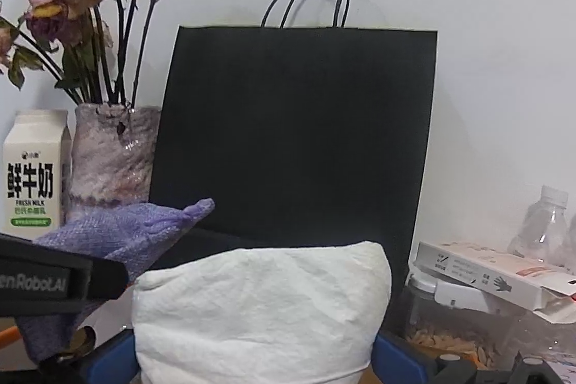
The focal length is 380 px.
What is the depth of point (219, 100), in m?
0.33
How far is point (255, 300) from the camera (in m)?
0.13
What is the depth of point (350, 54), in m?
0.28
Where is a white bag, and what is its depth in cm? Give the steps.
Location: (262, 336)
Edges: (135, 351), (375, 337)
Apparent size = √((375 − 135)² + (351 − 337)²) = 240 px
Real size ≈ 8.6 cm
Depth = focal length × real size / apparent size = 380 × 8.6 / 240 = 13.6 cm
